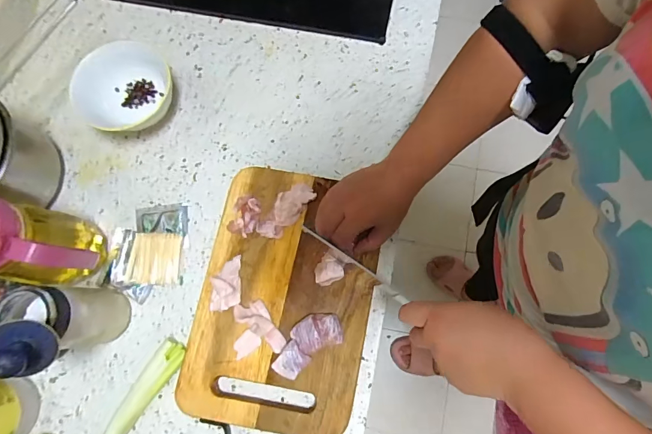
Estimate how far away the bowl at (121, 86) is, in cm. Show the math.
Edges: (68, 87), (173, 86)
Actual size ≈ 13.9 cm
Size in the image = √((173 - 68)² + (87 - 86)²) = 105 px
Focal length ≈ 370 px
Depth = focal length · actual size / size in the image = 370 · 13.9 / 105 = 49.0 cm
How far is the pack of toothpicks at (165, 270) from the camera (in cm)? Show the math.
Edges: (143, 208), (143, 303)
Actual size ≈ 12.0 cm
Size in the image = 303 - 208 = 95 px
Depth = focal length · actual size / size in the image = 370 · 12.0 / 95 = 46.7 cm
